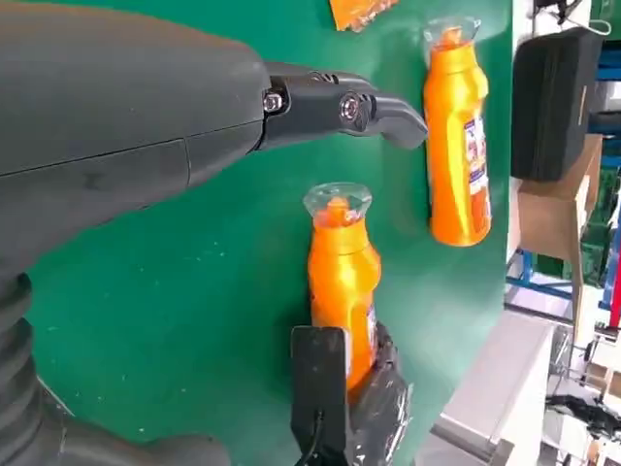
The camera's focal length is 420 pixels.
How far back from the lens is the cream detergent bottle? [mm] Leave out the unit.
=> not in view
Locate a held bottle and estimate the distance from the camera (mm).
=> (343,273), 345 millimetres
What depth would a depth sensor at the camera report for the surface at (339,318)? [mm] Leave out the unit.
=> 356
